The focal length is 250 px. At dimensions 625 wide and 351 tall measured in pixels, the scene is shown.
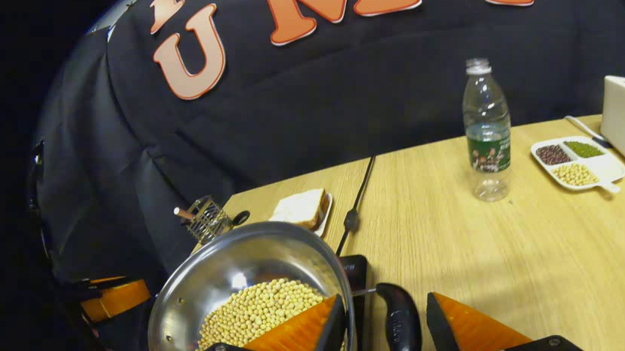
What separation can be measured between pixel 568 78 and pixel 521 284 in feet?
2.087

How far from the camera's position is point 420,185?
39.5 centimetres

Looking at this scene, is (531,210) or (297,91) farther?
(297,91)

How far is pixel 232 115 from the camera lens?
2.081 feet

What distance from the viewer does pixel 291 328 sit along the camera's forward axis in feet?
0.321

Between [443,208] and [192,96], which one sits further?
[192,96]

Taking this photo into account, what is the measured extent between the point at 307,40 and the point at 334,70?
0.362 feet

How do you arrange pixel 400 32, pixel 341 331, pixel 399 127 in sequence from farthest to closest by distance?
pixel 399 127 > pixel 400 32 > pixel 341 331

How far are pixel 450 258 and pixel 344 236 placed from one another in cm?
15.0

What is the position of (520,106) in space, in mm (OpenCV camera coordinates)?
(497, -218, 417)

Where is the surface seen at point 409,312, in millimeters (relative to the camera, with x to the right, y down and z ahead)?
(45, 81, 99)

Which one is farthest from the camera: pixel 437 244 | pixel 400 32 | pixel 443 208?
pixel 400 32

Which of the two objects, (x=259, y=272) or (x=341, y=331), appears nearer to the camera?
(x=341, y=331)

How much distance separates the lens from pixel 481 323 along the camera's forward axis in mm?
71

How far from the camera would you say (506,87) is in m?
0.408

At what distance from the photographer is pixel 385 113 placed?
54.7 cm

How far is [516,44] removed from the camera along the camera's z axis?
0.338m

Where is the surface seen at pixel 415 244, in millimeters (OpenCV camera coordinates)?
(134, 106, 289)

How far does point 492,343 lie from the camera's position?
0.174 ft

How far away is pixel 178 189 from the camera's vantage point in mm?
801

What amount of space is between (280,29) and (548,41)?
0.666 meters

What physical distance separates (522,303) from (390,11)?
2.080 ft

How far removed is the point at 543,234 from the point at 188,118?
0.874m
